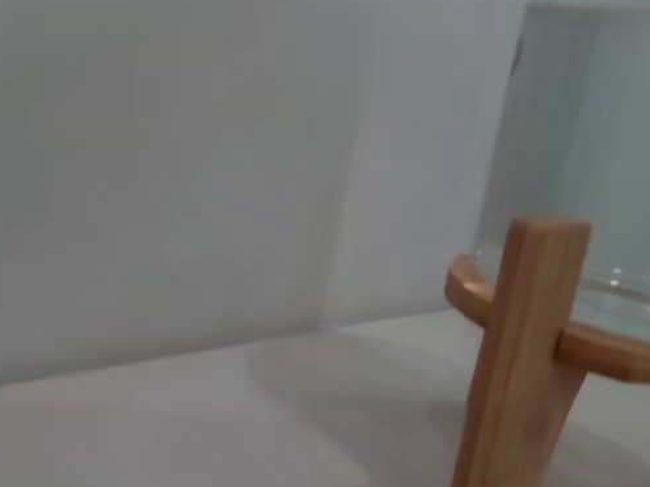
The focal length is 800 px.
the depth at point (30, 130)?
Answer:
Point (30, 130) sits about 14.9 inches away.
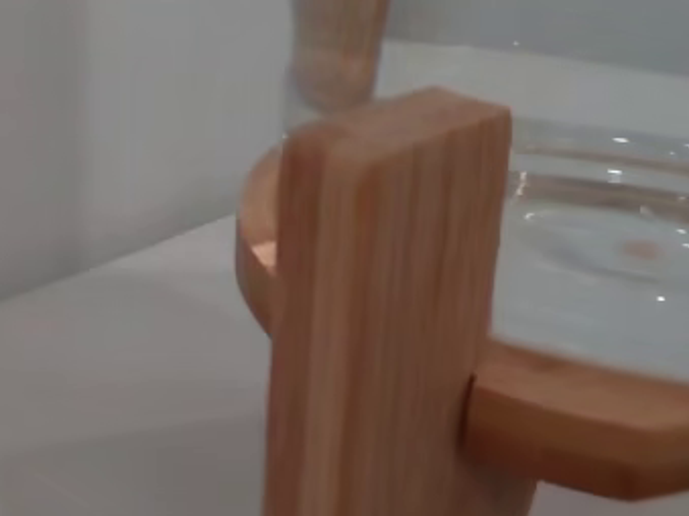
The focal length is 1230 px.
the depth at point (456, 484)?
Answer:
Point (456, 484) sits about 7.1 inches away.
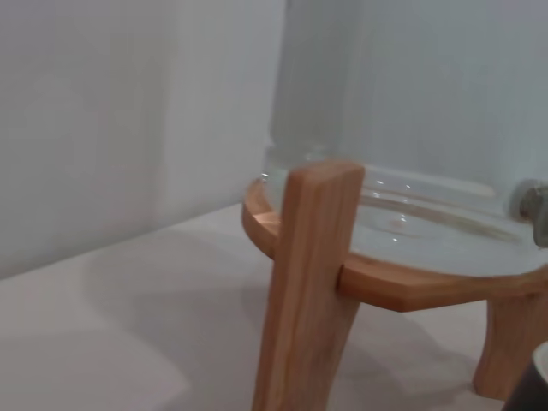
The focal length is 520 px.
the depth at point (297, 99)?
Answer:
Point (297, 99) sits about 9.1 inches away.
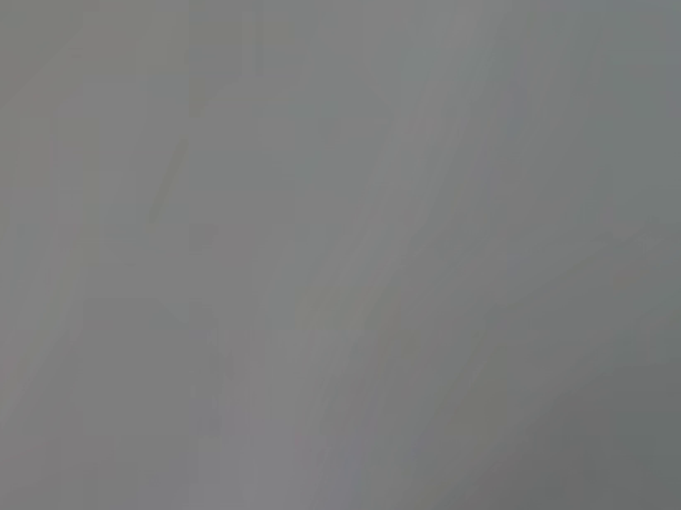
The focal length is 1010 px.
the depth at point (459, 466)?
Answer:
Point (459, 466) sits about 17.3 inches away.
